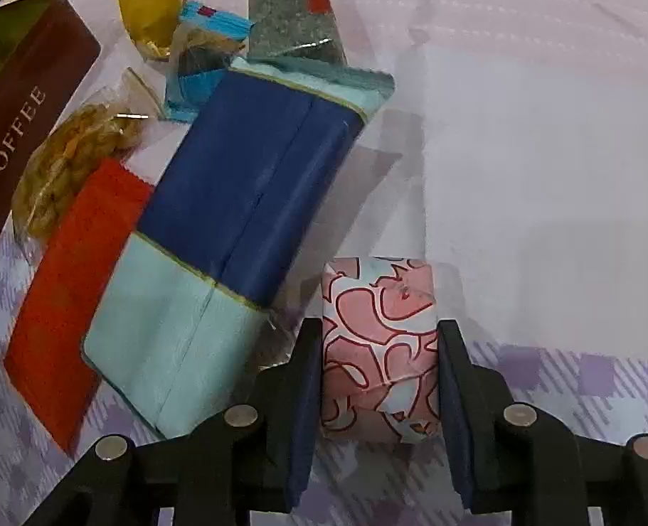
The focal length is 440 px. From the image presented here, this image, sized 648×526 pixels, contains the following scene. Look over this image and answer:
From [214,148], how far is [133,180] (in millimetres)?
54

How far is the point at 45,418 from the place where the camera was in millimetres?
139

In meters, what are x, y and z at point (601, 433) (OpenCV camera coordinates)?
(0.081, 0.055, 0.105)

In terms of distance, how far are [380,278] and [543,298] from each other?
0.177 feet

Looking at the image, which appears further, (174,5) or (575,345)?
(174,5)

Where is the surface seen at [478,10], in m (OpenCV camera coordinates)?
(0.068, -0.114, 0.164)

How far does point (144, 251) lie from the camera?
0.410ft

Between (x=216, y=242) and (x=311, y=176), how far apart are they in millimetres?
32

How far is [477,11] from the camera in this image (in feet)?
0.536

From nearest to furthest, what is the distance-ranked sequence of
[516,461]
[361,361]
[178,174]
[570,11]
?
[516,461] → [361,361] → [178,174] → [570,11]

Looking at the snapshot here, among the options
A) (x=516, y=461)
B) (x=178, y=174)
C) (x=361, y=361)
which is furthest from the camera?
(x=178, y=174)

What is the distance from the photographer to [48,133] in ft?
0.668

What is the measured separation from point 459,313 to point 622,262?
0.191ft

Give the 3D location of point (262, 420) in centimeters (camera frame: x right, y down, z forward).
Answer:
(-1.3, 3.1, 8.1)

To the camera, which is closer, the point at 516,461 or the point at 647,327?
the point at 516,461

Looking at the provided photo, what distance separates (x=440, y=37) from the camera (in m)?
0.163

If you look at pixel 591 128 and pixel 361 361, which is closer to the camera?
pixel 361 361

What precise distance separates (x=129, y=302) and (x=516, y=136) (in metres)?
0.142

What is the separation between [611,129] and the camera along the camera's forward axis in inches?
5.20

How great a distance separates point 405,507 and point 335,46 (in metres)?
0.158

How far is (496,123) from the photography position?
5.69 inches

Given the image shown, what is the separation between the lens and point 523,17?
15.7cm

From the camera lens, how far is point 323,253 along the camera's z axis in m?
0.146
